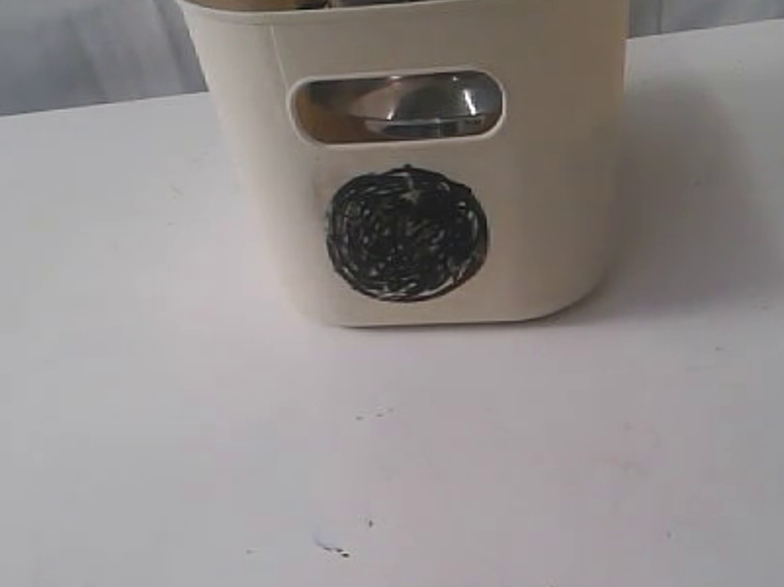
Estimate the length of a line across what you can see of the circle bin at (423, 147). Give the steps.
Actual span ≈ 15.4 cm
Edge pixels: (233, 154), (616, 154)
Apparent span = 616 − 233 = 383 px
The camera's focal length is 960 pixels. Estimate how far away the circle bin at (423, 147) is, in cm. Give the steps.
Distance = focal length × actual span ÷ apparent span = 960 × 15.4 ÷ 383 = 38.6 cm
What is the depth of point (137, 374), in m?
0.43
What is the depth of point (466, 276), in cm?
40.4
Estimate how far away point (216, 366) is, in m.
0.43
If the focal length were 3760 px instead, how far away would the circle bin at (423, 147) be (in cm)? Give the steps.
Distance = focal length × actual span ÷ apparent span = 3760 × 15.4 ÷ 383 = 151.2 cm
